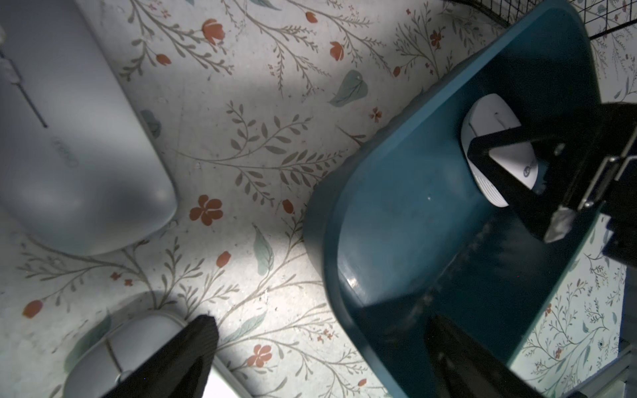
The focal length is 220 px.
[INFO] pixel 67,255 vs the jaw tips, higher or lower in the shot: higher
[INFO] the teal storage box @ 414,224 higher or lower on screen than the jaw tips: higher
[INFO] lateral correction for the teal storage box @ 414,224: 3.1 inches to the right
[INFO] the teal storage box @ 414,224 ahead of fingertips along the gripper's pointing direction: 3.6 inches
